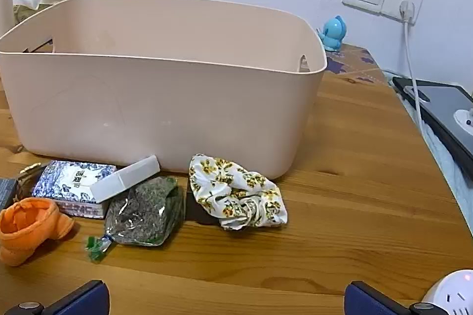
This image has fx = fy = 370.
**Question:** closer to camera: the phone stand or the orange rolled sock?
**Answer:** the orange rolled sock

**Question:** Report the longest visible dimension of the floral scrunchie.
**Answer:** 3.4 inches

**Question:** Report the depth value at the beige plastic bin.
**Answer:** 10.2 inches

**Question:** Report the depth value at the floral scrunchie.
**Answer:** 10.7 inches

